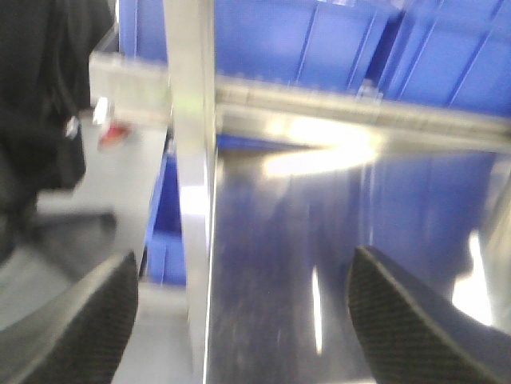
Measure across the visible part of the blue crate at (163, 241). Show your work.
Physical span ≈ 26.9 cm
Endpoints: (158, 176), (167, 283)
Span in pixels = √((167 - 158)² + (283 - 176)²) = 107 px
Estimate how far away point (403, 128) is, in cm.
69.4
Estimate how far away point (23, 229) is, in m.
1.32
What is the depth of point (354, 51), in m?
0.72
